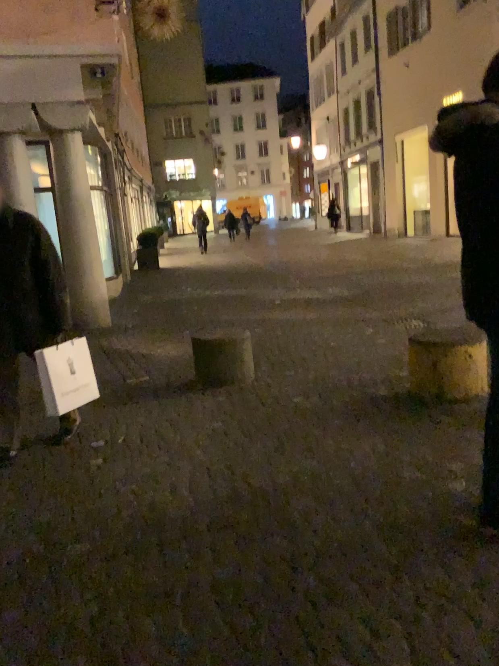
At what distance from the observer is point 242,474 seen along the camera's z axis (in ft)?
10.5

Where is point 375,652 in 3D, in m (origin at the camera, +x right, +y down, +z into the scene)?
(0.36, 0.91, 1.82)

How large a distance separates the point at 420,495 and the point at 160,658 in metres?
1.36

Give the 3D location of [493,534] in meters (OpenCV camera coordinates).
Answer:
(0.91, 0.75, 2.39)

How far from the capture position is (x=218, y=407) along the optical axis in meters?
4.36

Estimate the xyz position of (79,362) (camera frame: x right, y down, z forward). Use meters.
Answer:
(-1.08, 0.19, 4.04)

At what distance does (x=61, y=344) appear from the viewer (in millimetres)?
3959

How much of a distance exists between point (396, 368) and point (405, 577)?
2.77 metres

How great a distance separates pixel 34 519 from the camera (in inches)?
116

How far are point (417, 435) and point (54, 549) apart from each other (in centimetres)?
196

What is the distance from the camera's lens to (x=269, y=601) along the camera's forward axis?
2.11 meters

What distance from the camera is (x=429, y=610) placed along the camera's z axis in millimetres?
1984

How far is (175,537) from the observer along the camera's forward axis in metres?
2.61

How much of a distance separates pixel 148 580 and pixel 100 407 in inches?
100

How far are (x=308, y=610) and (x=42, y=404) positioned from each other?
8.13 feet

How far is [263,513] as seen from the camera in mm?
2743

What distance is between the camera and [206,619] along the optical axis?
6.71 feet
